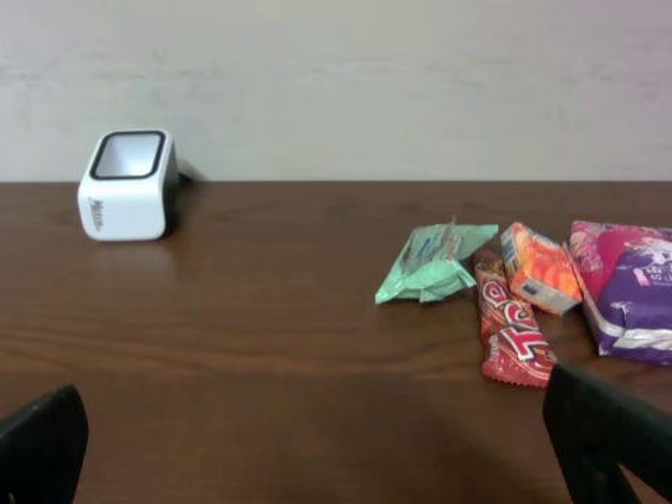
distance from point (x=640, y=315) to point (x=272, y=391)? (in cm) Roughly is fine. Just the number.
25
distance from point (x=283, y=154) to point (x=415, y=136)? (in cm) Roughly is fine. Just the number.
17
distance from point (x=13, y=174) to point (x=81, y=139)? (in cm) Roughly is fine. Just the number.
12
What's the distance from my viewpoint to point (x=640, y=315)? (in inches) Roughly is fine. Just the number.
12
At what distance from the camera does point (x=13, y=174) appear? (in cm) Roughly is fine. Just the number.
60
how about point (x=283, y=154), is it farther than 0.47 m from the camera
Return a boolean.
True
